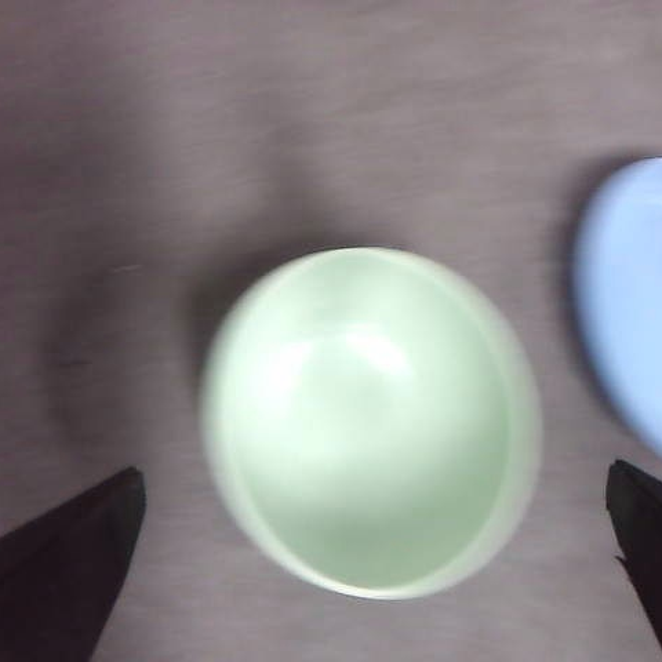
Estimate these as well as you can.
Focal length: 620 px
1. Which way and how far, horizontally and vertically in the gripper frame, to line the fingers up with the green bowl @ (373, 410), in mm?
left 4 millimeters and down 74 millimeters
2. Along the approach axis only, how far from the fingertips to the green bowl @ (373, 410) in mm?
171 millimeters
